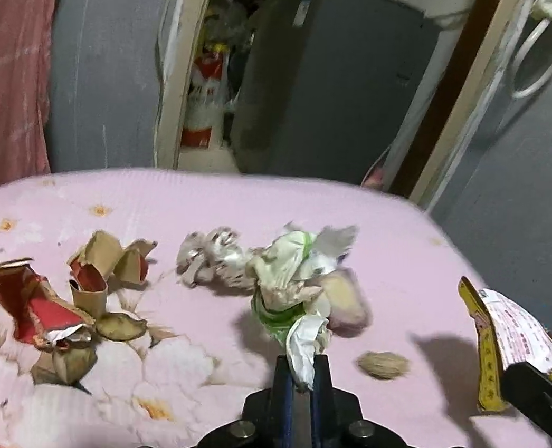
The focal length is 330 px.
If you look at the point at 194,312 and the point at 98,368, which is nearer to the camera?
the point at 98,368

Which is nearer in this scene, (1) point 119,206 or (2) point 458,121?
(1) point 119,206

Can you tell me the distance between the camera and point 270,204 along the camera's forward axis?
0.260 m

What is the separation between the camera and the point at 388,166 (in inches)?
46.91

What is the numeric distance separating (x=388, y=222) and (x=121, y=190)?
22.5 centimetres

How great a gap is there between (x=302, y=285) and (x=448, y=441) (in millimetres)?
107

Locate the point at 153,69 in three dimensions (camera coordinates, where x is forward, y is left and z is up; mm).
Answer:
(503, 217, 283)

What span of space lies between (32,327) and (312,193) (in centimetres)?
24.3

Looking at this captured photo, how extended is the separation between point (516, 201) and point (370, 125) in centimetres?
59.4

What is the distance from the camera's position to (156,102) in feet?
1.782

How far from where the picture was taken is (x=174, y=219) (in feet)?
0.704

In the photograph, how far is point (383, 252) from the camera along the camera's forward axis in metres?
0.238

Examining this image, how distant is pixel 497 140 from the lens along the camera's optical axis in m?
0.768

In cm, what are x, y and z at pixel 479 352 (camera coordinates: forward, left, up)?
(12.6, -10.0, -5.9)

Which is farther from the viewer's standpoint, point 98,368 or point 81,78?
point 81,78

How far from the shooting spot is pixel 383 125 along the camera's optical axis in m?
1.146

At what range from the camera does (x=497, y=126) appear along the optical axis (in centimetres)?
75.5

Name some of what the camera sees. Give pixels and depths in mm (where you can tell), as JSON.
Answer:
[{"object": "pink floral cloth", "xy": [346, 218]}, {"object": "crumpled white paper scrap", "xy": [307, 350], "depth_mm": 105}, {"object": "white-and-green wrapper wad", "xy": [280, 280], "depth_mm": 123}]
